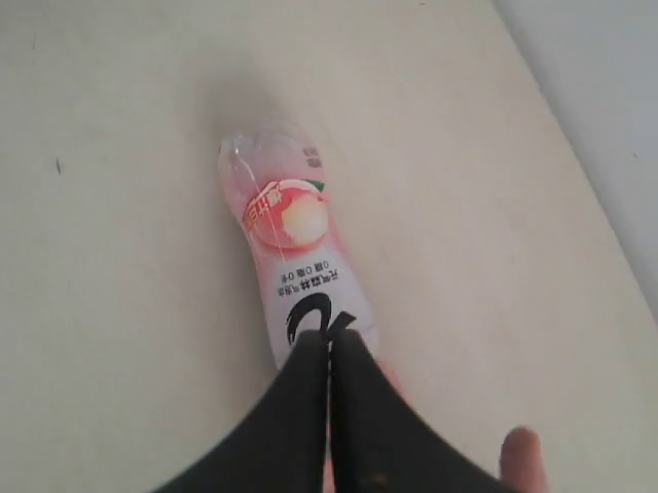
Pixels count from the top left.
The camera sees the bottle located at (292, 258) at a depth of 30.6 centimetres.
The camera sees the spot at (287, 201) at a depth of 31.4 centimetres.
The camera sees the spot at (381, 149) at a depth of 39.3 centimetres.
